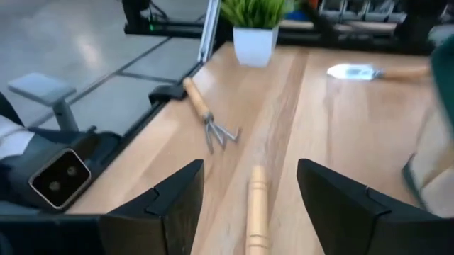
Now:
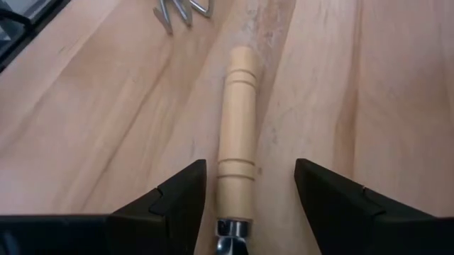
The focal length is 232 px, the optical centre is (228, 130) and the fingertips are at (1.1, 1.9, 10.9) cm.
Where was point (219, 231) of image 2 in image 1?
out of view
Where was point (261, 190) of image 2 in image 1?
out of view
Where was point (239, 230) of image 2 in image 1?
out of view
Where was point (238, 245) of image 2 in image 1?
out of view
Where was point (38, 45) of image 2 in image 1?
[127, 153]
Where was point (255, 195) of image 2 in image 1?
out of view
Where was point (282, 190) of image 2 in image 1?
out of view
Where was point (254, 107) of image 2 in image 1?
[266, 204]
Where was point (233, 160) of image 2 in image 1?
[256, 235]
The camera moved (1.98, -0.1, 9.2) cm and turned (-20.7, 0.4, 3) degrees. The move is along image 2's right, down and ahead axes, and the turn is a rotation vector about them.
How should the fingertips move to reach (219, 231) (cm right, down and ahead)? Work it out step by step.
Same point in image 1: out of view, so can't triangulate
Depth by eye: about 9.3 cm
Right of the camera = (x - centre x) * depth / focal length = (219 - 228) * 9.3 / 232 = -0.4 cm
Down from the camera = (y - centre y) * depth / focal length = (231 - 130) * 9.3 / 232 = 4.0 cm
From the fingertips = (right, down, depth) - fingertips = (-0.4, 4.0, 9.3) - (1.1, 1.9, 10.9) = (-1.5, 2.1, -1.6) cm
Between the fingers? maybe
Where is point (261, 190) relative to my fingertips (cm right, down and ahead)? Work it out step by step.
Same point in image 1: out of view, so can't triangulate
Depth by eye: about 10.9 cm
Right of the camera = (x - centre x) * depth / focal length = (261 - 228) * 10.9 / 232 = 1.6 cm
Down from the camera = (y - centre y) * depth / focal length = (190 - 130) * 10.9 / 232 = 2.8 cm
From the fingertips = (right, down, depth) - fingertips = (1.6, 2.8, 10.9) - (1.1, 1.9, 10.9) = (0.5, 0.9, 0.0) cm
Between the fingers? yes
